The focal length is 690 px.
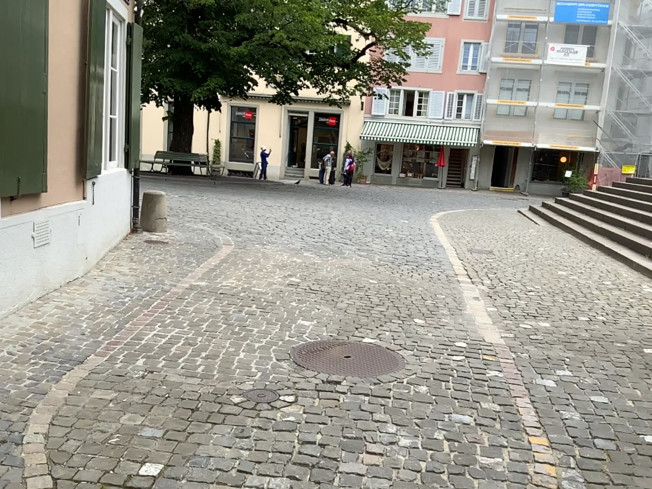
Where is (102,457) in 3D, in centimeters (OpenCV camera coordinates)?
(-92, 87, 277)

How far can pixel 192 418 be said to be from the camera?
321 centimetres

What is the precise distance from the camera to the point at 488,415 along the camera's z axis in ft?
11.7

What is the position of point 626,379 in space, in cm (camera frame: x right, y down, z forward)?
(188, 85, 430)

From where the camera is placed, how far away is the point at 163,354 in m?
4.07

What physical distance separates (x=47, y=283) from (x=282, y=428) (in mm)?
2460

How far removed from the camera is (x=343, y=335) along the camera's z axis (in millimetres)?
4773

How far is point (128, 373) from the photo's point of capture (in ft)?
12.1

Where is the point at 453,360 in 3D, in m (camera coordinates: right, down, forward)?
(0.82, 0.75, 4.42)

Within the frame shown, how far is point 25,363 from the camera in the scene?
143 inches

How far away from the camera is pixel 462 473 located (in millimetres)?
2895

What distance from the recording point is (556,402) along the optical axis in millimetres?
3836

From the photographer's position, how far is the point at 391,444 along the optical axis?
123 inches
